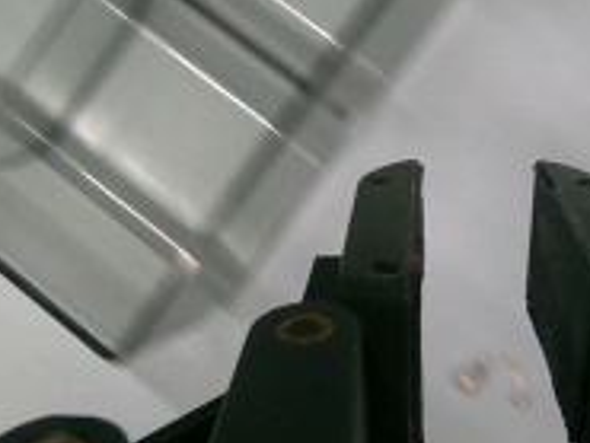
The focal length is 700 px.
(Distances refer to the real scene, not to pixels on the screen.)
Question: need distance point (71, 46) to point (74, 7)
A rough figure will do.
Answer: 1 cm

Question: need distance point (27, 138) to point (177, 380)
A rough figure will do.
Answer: 7 cm

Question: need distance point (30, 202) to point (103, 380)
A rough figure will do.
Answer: 5 cm

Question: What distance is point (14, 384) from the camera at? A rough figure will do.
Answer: 19 cm

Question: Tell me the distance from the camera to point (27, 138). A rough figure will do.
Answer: 19 cm

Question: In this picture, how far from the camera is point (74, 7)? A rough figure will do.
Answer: 18 cm

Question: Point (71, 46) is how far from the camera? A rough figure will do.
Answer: 18 cm

